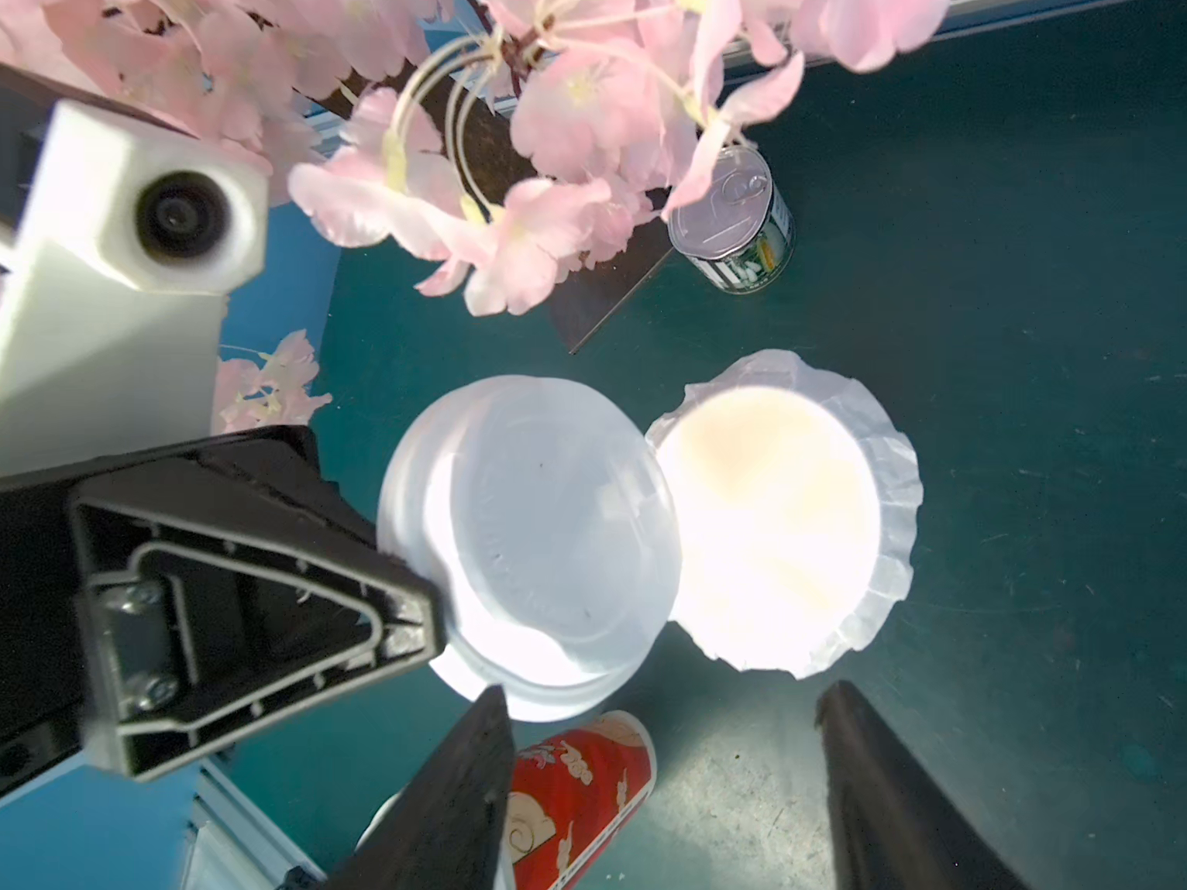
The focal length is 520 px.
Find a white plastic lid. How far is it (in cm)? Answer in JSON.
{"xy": [546, 537], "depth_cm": 12.7}
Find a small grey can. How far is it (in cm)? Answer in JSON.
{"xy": [733, 222], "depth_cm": 34.7}
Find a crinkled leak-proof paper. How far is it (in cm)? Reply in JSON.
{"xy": [890, 503], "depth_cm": 17.5}
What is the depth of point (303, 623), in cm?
12.5
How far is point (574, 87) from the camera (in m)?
0.126
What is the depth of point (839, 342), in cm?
36.0
